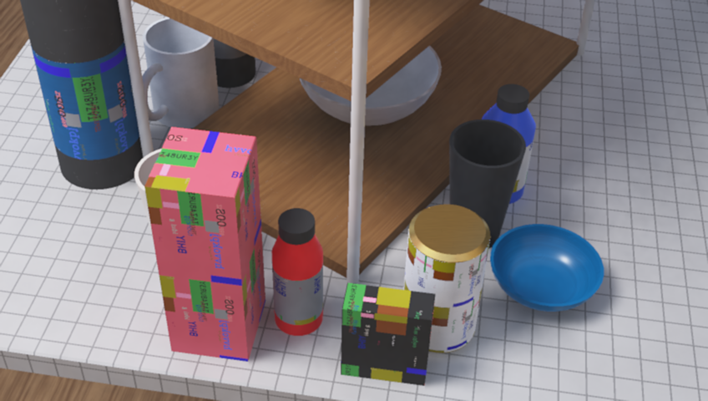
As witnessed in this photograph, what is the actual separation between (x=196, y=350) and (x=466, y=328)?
0.231 m

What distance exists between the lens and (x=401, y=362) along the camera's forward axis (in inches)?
32.12

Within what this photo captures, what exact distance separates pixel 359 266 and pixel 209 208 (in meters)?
0.225

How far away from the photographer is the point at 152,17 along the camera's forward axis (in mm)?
1237

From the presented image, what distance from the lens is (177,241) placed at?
75.8 cm

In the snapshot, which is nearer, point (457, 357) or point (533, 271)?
point (457, 357)

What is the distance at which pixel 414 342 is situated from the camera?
79.7cm

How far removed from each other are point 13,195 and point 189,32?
0.833 feet

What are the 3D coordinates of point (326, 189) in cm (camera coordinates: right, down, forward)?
(-2.7, -1.1, 99.1)

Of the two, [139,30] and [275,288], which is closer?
[275,288]

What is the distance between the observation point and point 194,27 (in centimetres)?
85.0

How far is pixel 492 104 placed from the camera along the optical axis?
109.9cm

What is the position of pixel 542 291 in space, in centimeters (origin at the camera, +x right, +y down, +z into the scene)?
(17.3, 8.4, 91.0)

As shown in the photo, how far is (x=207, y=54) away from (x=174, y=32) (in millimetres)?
64

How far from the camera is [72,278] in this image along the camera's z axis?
0.914m

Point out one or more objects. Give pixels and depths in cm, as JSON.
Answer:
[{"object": "box", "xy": [386, 333], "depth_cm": 79.4}]

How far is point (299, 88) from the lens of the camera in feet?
3.653

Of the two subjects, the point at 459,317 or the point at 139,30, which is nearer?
the point at 459,317
